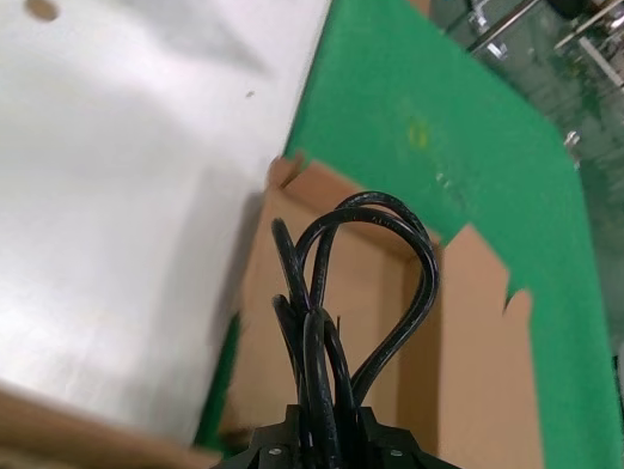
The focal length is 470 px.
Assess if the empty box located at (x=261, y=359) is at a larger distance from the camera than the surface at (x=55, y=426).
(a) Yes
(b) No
(a)
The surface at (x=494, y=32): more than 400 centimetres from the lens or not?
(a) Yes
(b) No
(b)
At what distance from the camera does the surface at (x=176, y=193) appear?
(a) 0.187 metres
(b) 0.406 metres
(b)
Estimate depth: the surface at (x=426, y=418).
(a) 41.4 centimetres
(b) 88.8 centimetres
(a)
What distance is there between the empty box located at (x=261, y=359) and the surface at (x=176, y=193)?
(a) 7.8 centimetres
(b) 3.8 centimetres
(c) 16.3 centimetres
(c)
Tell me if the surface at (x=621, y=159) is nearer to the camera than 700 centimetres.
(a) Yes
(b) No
(a)
